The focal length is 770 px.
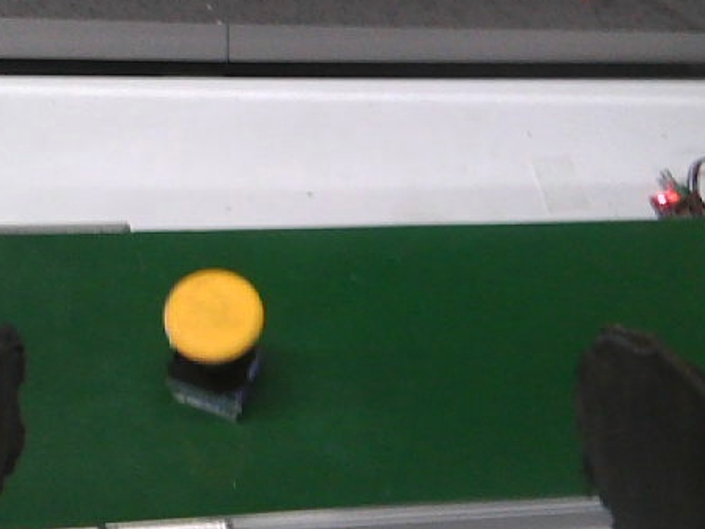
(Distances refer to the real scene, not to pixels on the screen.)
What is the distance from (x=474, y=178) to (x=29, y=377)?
0.308 meters

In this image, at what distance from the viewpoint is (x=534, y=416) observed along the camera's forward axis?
371 mm

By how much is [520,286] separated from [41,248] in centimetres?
24.3

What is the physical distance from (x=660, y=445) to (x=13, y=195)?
45.4 cm

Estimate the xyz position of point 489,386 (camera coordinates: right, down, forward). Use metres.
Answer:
(0.064, 0.057, 0.376)

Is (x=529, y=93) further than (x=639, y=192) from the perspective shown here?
Yes

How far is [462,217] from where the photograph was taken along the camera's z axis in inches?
19.81

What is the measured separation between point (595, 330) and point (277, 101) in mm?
266

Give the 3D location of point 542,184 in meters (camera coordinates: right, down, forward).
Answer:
(0.128, -0.054, 0.526)

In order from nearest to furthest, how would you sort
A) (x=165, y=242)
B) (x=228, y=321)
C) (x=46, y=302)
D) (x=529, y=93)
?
(x=228, y=321) < (x=46, y=302) < (x=165, y=242) < (x=529, y=93)

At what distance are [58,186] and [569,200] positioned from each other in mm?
332

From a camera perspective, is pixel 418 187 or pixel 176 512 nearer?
pixel 176 512

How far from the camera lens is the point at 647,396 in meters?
0.090

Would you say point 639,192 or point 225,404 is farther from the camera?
point 639,192

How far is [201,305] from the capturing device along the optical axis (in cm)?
30.4

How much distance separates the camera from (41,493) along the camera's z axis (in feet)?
1.060

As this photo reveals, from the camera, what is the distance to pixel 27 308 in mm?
362

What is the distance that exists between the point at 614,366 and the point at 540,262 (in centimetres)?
32.4

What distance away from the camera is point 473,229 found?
0.418 metres

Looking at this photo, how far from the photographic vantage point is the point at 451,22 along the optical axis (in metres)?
0.513

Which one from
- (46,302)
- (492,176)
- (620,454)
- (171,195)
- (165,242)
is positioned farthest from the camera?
(492,176)

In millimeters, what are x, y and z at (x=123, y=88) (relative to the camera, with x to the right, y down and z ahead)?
(-159, -122, 521)

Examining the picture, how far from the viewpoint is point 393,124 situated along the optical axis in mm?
537
